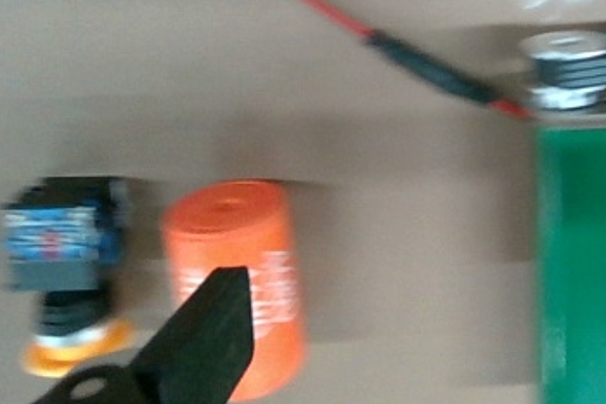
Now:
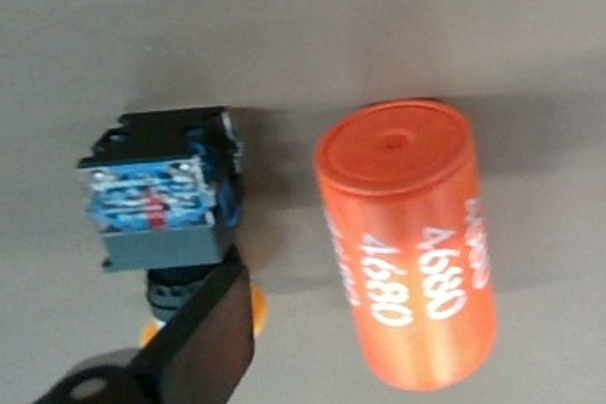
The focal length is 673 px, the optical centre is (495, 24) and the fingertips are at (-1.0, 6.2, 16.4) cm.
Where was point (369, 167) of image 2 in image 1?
[202, 222]
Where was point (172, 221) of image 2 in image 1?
[63, 254]
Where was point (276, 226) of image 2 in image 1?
[146, 272]
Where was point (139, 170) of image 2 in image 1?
[45, 214]
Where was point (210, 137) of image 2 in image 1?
[101, 196]
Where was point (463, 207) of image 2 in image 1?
[267, 255]
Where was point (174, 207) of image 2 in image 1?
[66, 243]
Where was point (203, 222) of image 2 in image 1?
[87, 257]
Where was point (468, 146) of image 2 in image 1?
[276, 213]
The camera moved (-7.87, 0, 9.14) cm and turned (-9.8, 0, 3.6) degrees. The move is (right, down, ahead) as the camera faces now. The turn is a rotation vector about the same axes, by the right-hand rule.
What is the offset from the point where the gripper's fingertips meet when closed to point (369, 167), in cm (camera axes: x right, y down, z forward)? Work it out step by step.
Same point in image 1: (202, 222)
Lens distortion: small
With the camera's turn undone = (202, 222) rotated by (9.8, 0, -3.6) degrees = (222, 119)
Shift in x = 222 - 369 = -147 px
Pixels from centre = 222 - 495 = -273 px
Depth = (focal length · move right - pixels from centre · move ahead) / shift = (673 · (-7.87) - (-273) · 9.14) / (-147) = (-5296.51 - (-2495.22)) / (-147) = -2801.29 / (-147) = 19.1 cm
Right of the camera = (x - centre x) · depth / focal length = (369 - 495) · 19.1 / 673 = -3.6 cm
Down from the camera = (y - centre y) · depth / focal length = (167 - 24) · 19.1 / 673 = 4.1 cm
From the fingertips = (right, down, depth) - fingertips = (-3.6, 4.1, 19.1) - (-1.0, 6.2, 16.4) = (-2.6, -2.1, 2.7) cm
If I closed now, would that point be between the fingertips? no
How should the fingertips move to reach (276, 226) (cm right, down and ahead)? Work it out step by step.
Same point in image 1: (146, 272)
Lens distortion: small
With the camera's turn undone = (146, 272) rotated by (9.8, 0, -3.6) degrees = (175, 168)
Shift in x = 175 - 276 = -101 px
Pixels from centre = 175 - 495 = -320 px
Depth = (focal length · move right - pixels from centre · move ahead) / shift = (673 · (-7.87) - (-320) · 9.14) / (-101) = (-5296.51 - (-2924.8)) / (-101) = -2371.71 / (-101) = 23.5 cm
Right of the camera = (x - centre x) · depth / focal length = (276 - 495) · 23.5 / 673 = -7.6 cm
Down from the camera = (y - centre y) · depth / focal length = (226 - 24) · 23.5 / 673 = 7.1 cm
From the fingertips = (right, down, depth) - fingertips = (-7.6, 7.1, 23.5) - (-1.0, 6.2, 16.4) = (-6.6, 0.9, 7.1) cm
If I closed now, would that point be between the fingertips? no
